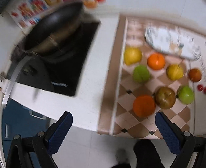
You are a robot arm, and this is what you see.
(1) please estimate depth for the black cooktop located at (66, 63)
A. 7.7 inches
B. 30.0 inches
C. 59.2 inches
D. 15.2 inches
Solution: D.
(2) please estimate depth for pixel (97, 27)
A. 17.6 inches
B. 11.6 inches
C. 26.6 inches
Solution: A.
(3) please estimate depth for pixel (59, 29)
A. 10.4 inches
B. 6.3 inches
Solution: A.
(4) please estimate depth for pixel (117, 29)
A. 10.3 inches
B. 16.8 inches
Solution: B.
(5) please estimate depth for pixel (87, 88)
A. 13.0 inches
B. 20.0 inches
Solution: A.
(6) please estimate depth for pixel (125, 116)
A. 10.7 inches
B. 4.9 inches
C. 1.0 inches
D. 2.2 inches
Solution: A.
